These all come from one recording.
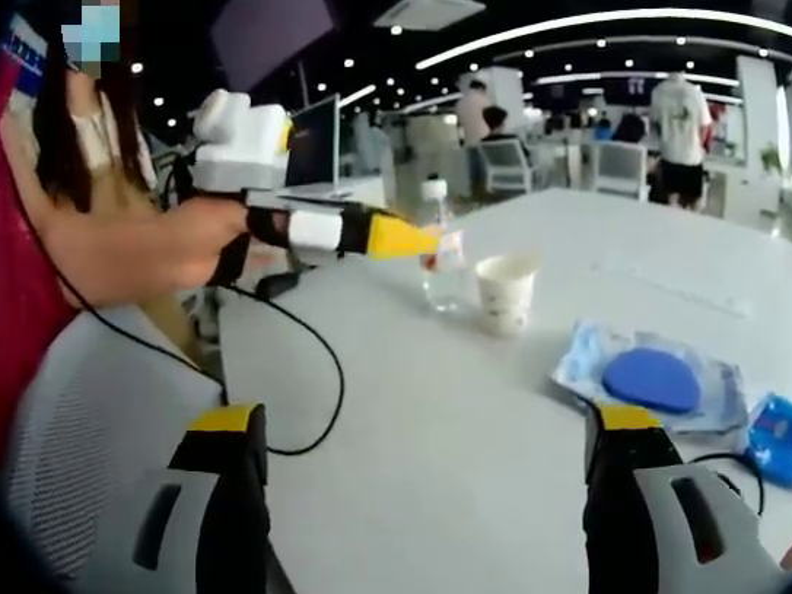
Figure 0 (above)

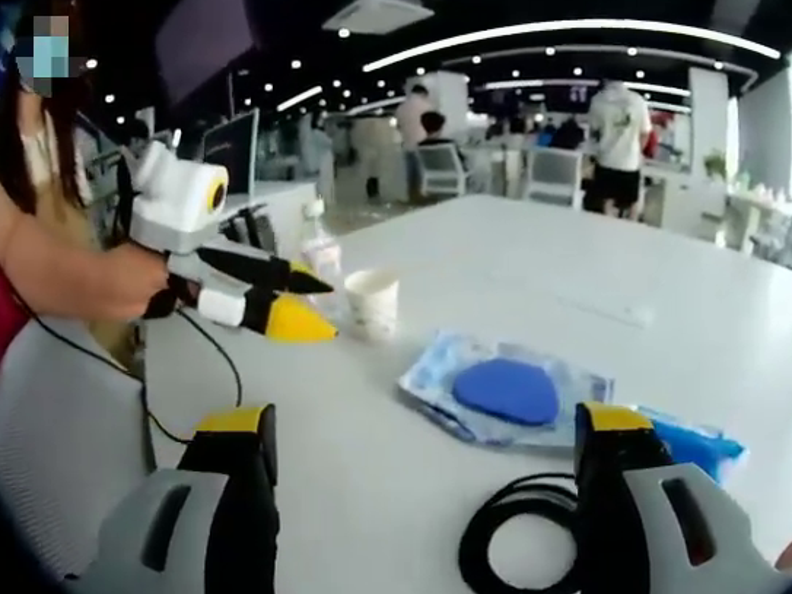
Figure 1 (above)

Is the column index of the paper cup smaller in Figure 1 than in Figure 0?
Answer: Yes.
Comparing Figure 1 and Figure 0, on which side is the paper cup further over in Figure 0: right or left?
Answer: Right.
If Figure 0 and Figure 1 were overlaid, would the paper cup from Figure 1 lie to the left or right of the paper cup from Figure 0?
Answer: Left.
